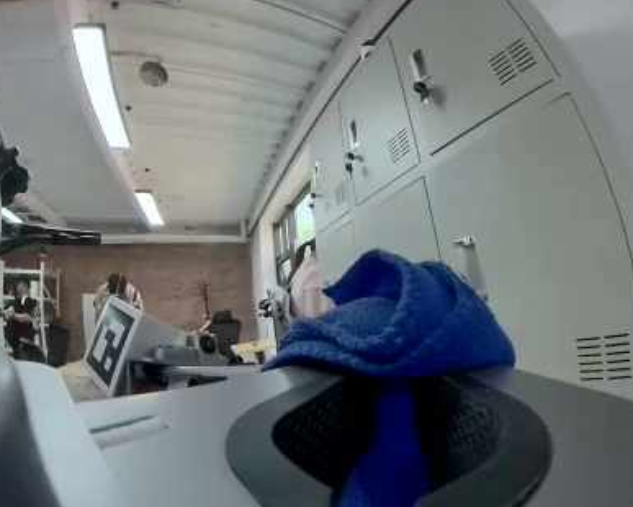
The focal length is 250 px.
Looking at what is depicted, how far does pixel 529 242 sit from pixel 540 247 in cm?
1.8

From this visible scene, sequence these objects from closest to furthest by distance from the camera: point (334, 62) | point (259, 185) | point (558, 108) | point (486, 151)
point (558, 108)
point (486, 151)
point (334, 62)
point (259, 185)

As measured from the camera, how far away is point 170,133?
7.743 feet

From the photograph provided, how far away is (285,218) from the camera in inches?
165.98

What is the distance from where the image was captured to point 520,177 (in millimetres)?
253

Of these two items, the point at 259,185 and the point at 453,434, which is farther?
the point at 259,185

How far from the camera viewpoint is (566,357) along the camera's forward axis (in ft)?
0.673

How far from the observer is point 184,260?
15.977 ft

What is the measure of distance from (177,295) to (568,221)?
551.0 cm

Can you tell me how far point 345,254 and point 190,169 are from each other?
10.160ft

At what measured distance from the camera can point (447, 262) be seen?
15.50 inches

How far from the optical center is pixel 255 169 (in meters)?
3.301

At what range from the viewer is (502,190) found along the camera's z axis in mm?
283

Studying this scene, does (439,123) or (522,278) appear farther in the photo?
(439,123)

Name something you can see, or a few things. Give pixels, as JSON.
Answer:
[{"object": "cloth", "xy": [396, 314]}]

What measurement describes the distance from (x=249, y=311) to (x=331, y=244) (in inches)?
188.14

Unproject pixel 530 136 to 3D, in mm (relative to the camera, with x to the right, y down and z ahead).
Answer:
(286, -161, 229)

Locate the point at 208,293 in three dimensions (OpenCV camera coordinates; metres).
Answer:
(-2.132, 0.793, 4.991)
